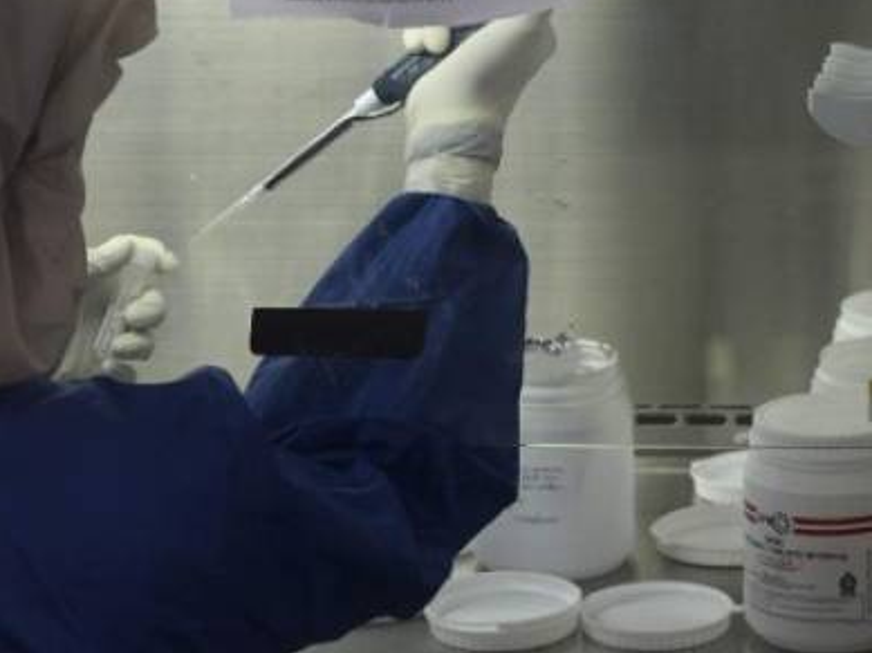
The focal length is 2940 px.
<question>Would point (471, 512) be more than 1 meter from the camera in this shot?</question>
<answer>Yes</answer>
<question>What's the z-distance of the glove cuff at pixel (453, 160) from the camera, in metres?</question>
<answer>Around 2.20 meters</answer>
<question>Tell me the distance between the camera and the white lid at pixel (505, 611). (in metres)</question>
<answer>Around 2.30 meters</answer>
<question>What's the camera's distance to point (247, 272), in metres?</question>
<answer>Around 2.27 meters</answer>
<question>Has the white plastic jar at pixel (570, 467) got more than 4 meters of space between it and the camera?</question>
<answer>No</answer>
